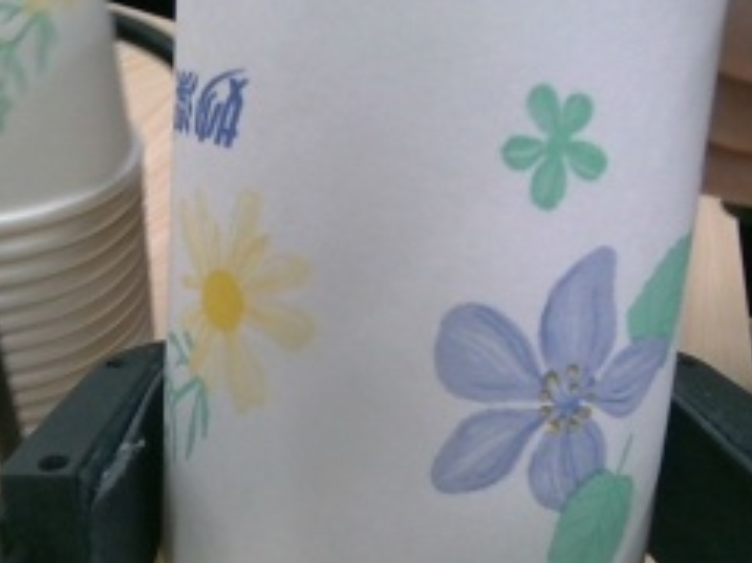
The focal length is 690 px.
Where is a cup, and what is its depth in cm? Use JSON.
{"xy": [416, 356], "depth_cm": 5.3}
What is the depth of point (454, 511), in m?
0.056
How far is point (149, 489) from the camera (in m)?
0.076
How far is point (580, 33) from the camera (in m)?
0.048
